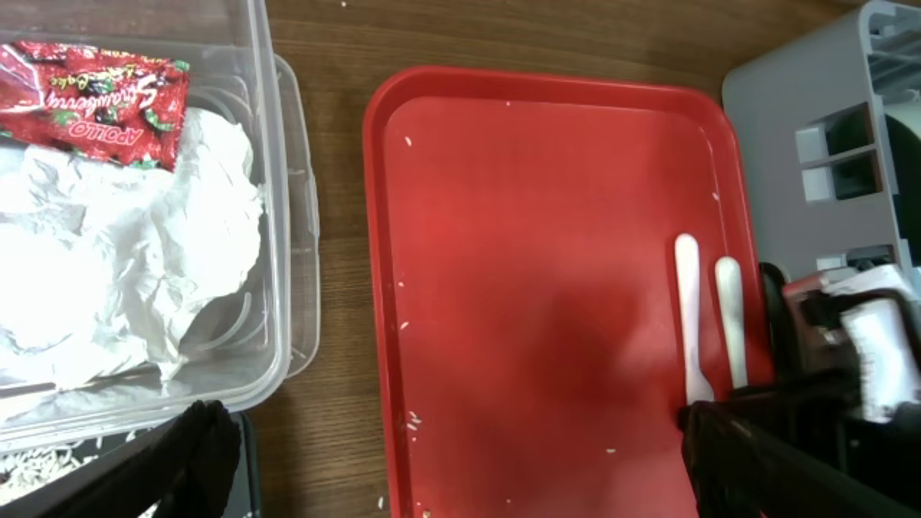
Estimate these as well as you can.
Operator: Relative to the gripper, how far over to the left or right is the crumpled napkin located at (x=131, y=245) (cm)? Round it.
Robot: 15 cm to the left
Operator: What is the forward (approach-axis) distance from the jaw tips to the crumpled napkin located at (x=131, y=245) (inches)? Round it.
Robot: about 5 in
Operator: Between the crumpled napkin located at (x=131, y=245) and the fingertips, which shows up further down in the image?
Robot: the fingertips
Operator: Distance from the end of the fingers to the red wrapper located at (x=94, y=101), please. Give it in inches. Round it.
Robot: about 10 in
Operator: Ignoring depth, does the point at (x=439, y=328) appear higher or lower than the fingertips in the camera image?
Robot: higher
